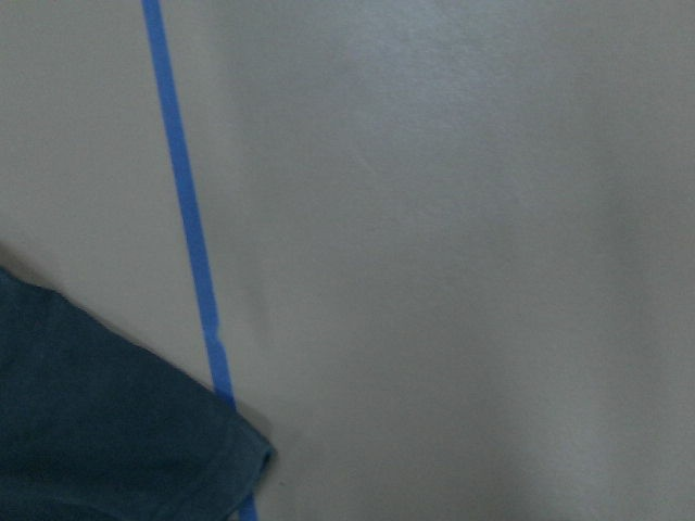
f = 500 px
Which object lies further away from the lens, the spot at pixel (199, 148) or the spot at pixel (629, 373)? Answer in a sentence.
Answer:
The spot at pixel (199, 148) lies farther out.
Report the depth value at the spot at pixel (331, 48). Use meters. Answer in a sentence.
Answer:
The spot at pixel (331, 48) sits about 0.245 metres away.
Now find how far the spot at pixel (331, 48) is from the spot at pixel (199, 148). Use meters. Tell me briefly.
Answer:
Close to 0.083 metres.
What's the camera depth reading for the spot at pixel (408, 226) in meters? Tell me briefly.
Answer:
0.237 metres from the camera.
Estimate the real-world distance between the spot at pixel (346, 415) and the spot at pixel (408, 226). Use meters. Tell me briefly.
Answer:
Approximately 0.095 metres.
